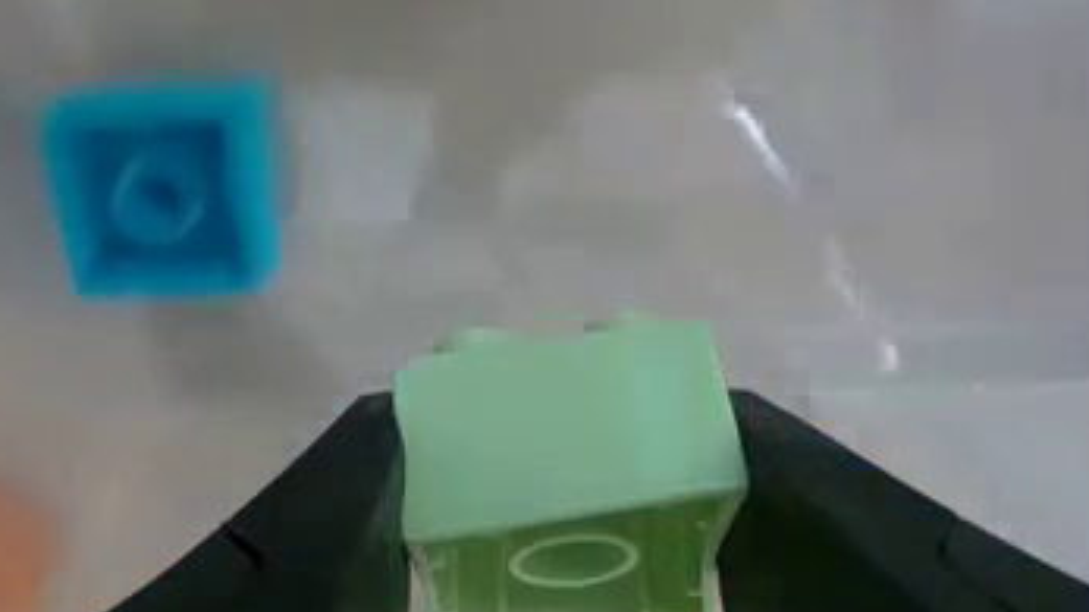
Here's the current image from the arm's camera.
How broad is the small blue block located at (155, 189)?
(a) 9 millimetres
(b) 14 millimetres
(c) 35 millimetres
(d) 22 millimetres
c
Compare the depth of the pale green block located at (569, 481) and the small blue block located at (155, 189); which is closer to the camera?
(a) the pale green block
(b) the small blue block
a
